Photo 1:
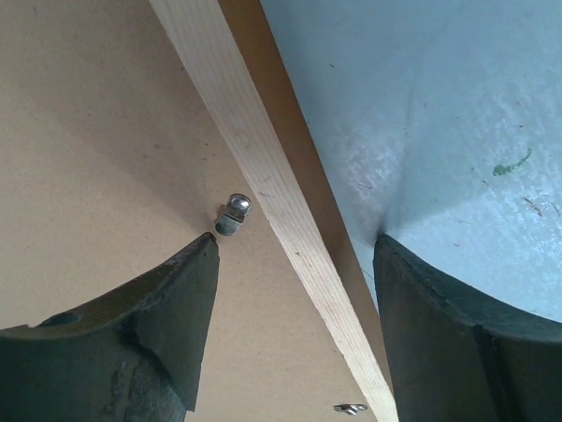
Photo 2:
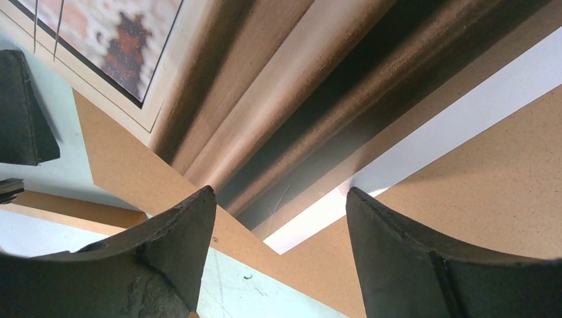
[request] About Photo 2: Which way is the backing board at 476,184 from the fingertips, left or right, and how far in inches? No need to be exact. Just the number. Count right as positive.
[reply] 3
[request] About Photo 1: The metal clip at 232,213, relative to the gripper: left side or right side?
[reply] left
